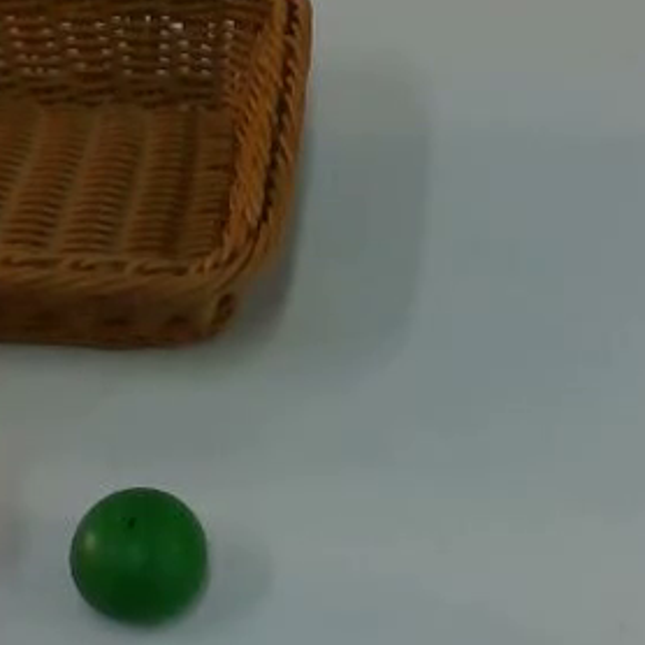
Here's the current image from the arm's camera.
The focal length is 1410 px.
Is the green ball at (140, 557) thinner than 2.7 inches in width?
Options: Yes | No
Yes

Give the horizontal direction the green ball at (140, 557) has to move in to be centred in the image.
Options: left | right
right

